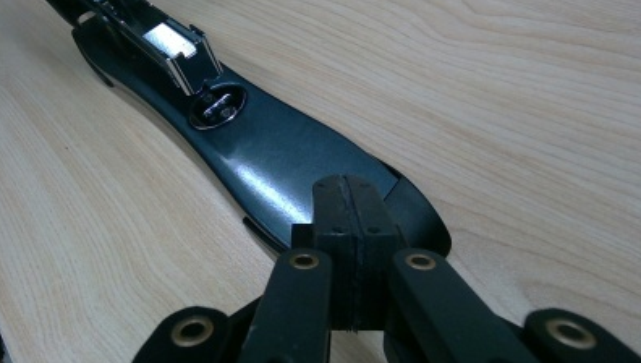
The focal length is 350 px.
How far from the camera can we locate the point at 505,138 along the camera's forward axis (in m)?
0.141

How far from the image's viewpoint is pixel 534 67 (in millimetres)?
159

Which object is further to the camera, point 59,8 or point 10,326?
point 59,8

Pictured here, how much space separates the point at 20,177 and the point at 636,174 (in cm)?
26.3

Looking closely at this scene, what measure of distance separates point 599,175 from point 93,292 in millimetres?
190

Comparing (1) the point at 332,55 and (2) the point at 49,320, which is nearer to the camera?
(2) the point at 49,320

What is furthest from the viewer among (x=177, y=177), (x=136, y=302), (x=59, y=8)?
(x=59, y=8)

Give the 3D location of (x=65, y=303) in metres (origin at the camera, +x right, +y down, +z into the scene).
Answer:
(-0.096, 0.046, 0.129)

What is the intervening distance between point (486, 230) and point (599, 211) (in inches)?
1.48

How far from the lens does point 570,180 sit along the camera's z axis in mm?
127

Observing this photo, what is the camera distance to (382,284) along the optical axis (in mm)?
71

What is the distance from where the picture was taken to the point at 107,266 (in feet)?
0.444

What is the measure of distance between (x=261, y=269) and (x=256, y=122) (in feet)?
0.195

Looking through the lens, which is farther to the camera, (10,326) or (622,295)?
(10,326)

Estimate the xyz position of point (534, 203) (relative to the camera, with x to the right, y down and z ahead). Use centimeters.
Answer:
(7.5, 0.8, 12.5)

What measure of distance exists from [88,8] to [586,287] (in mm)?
244

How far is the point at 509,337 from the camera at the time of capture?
46 mm

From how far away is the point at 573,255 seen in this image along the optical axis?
0.114 metres

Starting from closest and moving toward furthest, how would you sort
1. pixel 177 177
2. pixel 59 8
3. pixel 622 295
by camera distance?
pixel 622 295 < pixel 177 177 < pixel 59 8

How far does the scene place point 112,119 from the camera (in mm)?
182

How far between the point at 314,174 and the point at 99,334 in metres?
0.095

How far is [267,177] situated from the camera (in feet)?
0.425

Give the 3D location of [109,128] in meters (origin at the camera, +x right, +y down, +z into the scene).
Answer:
(-0.109, -0.027, 0.179)
